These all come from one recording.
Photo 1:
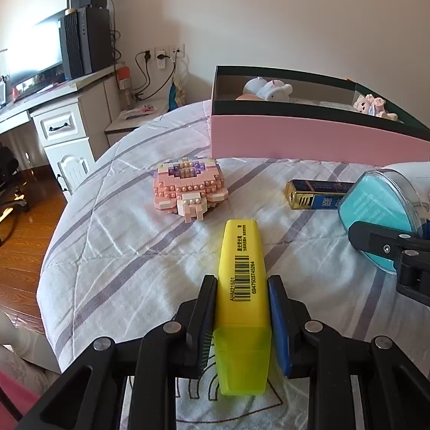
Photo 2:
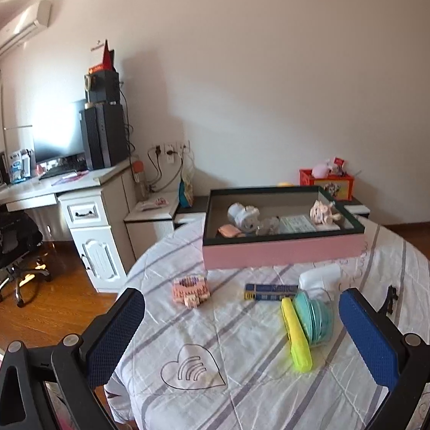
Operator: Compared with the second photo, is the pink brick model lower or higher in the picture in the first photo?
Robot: Higher.
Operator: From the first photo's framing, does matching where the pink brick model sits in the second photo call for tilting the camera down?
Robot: No.
